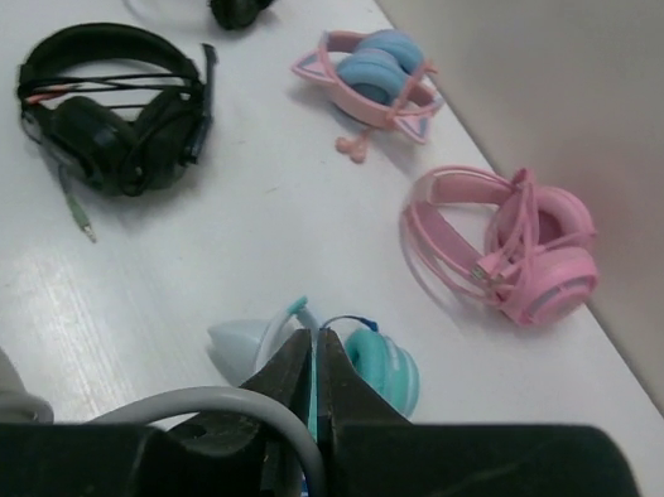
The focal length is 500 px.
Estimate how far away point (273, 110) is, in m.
0.563
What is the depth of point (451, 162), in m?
0.637
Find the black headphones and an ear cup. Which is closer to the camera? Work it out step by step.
Black headphones: at (115, 154), depth ≈ 39.3 cm
Ear cup: at (390, 40), depth ≈ 57.7 cm
Compare the depths: 39.3 < 57.7
Answer: black headphones
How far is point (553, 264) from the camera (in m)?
0.490
